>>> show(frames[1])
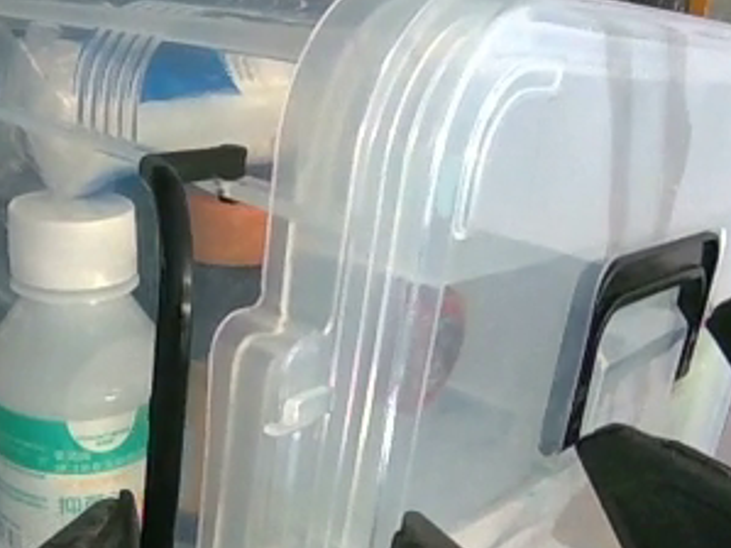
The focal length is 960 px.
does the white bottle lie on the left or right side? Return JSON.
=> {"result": "left"}
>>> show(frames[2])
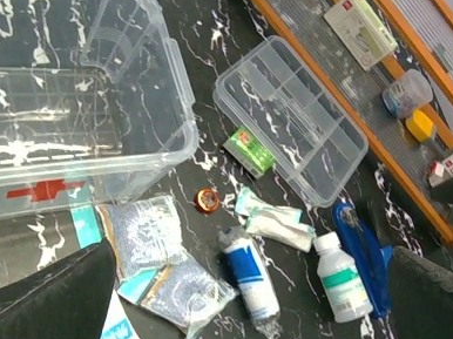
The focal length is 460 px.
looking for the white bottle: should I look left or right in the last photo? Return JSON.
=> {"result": "right"}
